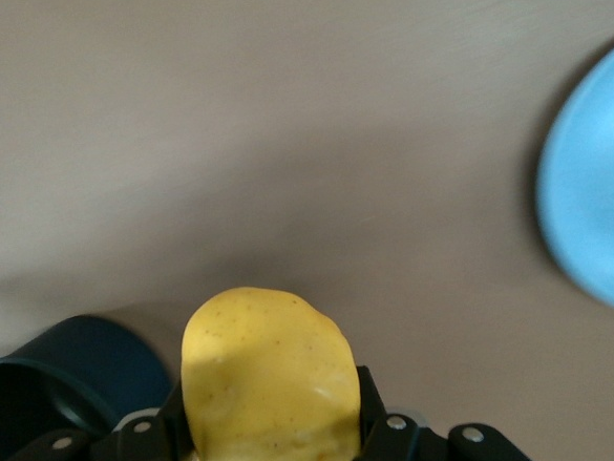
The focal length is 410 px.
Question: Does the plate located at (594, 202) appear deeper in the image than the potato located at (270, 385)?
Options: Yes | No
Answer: Yes

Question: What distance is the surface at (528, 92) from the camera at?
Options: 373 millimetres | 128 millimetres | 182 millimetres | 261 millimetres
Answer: 261 millimetres

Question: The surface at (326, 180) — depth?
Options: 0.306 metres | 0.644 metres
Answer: 0.306 metres

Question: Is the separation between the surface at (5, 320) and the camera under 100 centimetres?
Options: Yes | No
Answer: Yes

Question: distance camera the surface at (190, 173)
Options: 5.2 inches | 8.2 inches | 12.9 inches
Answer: 12.9 inches

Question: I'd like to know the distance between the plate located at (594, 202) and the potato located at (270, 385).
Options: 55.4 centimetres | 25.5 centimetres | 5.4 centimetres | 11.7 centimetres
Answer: 25.5 centimetres

